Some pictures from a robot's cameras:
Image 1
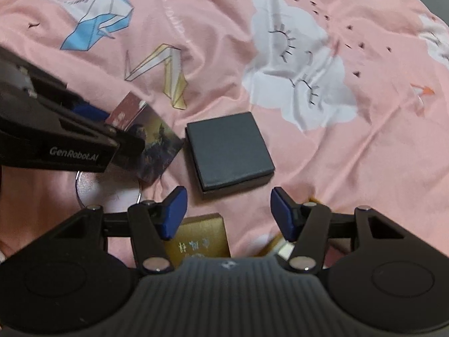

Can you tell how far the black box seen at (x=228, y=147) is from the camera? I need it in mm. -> 244
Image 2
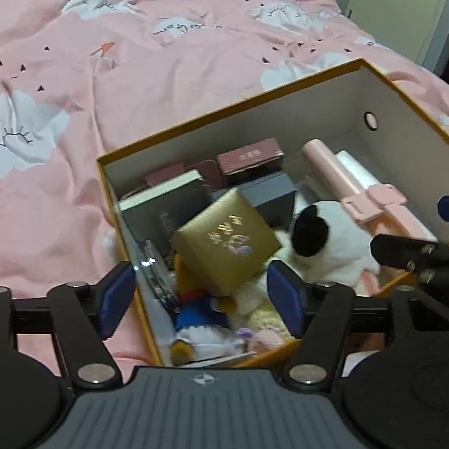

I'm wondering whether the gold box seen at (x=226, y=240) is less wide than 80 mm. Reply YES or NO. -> YES.
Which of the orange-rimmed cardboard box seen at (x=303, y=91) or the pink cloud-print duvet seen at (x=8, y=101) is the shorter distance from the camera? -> orange-rimmed cardboard box
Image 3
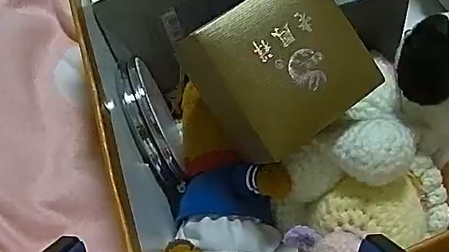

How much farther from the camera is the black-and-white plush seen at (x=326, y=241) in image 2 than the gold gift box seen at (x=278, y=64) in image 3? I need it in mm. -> 44
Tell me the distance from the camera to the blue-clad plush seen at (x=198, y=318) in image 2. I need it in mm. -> 276
